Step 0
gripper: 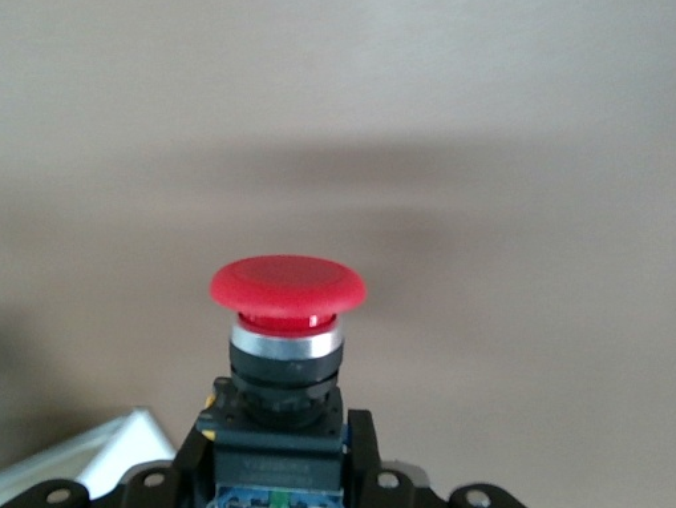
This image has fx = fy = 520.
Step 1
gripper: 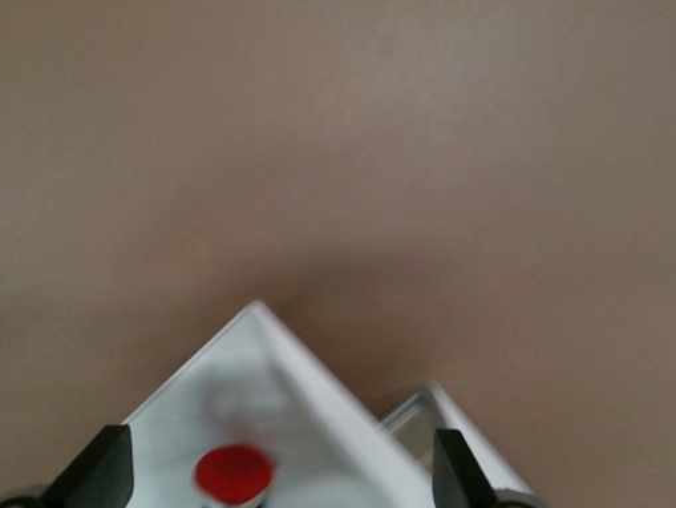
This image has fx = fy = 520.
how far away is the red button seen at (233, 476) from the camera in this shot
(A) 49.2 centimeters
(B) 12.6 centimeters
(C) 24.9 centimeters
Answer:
(C)
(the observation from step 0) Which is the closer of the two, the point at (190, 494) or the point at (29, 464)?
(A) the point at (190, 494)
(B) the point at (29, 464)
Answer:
(A)
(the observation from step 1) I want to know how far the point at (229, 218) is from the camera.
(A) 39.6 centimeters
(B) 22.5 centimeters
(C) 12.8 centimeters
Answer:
(A)
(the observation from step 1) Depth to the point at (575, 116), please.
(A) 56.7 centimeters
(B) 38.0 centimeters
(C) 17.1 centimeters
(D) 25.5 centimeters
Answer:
(B)
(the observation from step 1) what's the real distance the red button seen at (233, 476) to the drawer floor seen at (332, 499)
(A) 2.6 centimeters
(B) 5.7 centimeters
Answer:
(B)
